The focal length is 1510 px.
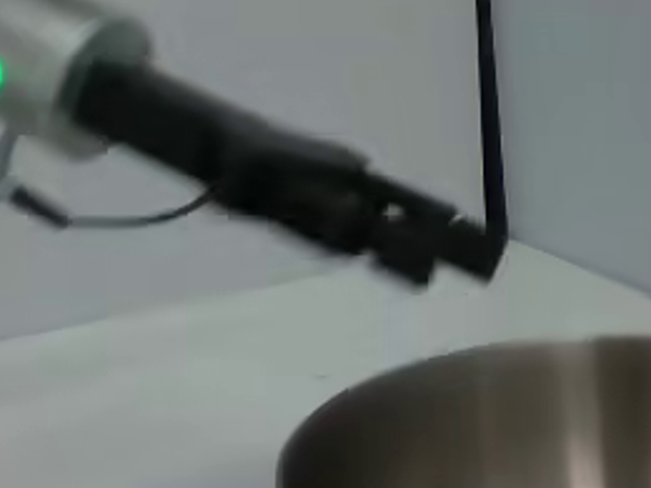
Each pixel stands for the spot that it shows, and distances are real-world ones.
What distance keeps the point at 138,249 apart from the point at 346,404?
0.408 metres

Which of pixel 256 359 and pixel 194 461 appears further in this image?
pixel 256 359

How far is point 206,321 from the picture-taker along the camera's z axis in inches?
36.65

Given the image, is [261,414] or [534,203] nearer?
[261,414]

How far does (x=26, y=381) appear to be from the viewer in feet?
2.799

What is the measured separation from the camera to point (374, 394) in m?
0.575

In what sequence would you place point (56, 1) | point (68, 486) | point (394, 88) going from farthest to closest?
point (394, 88), point (68, 486), point (56, 1)

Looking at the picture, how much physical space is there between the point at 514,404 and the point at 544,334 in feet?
0.900

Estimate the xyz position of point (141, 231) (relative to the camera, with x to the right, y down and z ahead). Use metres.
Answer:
(-0.115, -0.008, 0.946)

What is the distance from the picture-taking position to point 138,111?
523mm

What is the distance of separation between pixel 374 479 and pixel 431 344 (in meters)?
0.304

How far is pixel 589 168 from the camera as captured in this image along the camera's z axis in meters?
0.942

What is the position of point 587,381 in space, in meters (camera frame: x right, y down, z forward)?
(0.102, 0.053, 0.597)

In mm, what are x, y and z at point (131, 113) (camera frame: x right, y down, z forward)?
(-68, -45, 524)

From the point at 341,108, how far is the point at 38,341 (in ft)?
0.799

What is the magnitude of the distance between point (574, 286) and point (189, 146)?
0.470m

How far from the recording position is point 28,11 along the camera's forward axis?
20.94 inches

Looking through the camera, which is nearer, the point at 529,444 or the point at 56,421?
the point at 529,444

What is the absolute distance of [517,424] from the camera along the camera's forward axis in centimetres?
59.5

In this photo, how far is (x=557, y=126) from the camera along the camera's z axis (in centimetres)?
96.4

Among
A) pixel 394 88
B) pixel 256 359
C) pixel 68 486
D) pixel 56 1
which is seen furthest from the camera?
pixel 394 88

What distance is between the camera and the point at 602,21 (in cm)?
89.5

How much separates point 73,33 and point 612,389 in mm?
247
